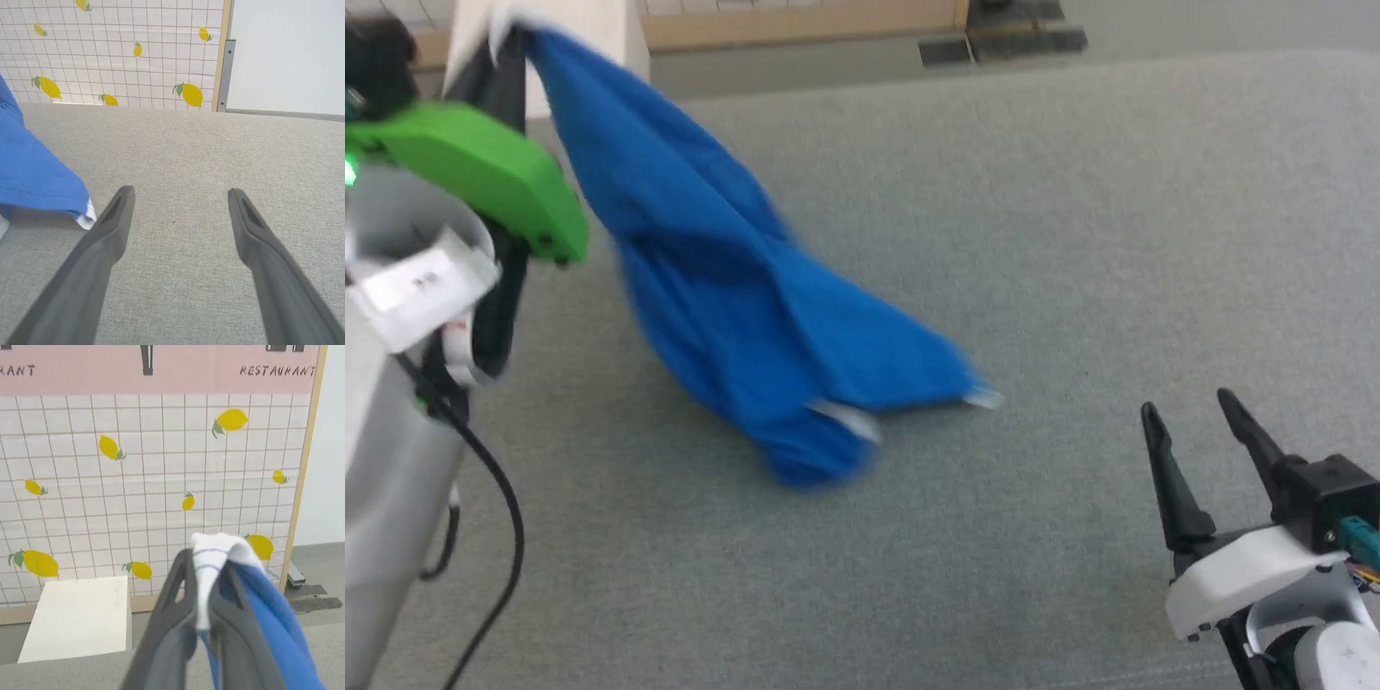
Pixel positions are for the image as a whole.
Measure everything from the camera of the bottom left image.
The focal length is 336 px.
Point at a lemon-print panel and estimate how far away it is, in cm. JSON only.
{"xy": [23, 492], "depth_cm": 76.5}
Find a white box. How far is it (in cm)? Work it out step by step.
Pixel: (78, 620)
Edge pixels: (31, 622), (131, 615)
Size in the image = √((131 - 31)² + (622 - 615)²) = 100 px
True size ≈ 23.2 cm
Depth = focal length · true size / size in the image = 336 · 23.2 / 100 = 78.0 cm
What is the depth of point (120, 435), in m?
0.740
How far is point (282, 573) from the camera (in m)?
1.009
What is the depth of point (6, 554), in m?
0.837
